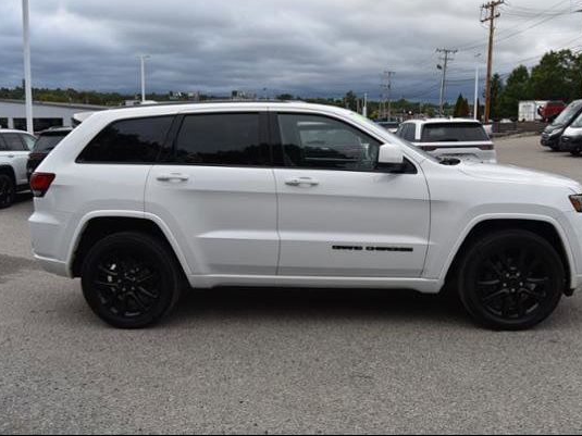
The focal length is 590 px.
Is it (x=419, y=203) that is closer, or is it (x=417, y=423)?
(x=417, y=423)

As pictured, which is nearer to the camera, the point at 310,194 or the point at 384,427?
the point at 384,427

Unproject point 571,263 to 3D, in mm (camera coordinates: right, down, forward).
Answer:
(2244, 365, 4672)

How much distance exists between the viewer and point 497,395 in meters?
3.67

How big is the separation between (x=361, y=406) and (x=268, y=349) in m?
1.10

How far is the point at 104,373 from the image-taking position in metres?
4.12

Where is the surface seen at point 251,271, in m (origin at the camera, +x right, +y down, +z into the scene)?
(-0.32, 0.43, 4.85)

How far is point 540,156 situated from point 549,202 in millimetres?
24191

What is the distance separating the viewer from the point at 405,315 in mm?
5188

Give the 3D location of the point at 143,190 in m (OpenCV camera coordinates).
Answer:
(-1.19, -0.22, 4.78)

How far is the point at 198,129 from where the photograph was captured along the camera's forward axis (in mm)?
4918

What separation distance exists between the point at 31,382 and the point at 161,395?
3.05 ft

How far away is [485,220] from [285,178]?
162 cm

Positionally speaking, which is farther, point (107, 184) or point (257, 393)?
point (107, 184)

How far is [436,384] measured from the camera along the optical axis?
12.6 ft

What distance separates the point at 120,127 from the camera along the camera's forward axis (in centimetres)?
502

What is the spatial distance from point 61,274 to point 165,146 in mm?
1416

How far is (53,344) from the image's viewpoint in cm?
468

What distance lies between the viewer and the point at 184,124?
16.2 feet

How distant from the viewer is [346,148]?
15.6 ft

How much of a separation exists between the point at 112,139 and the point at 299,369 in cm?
247
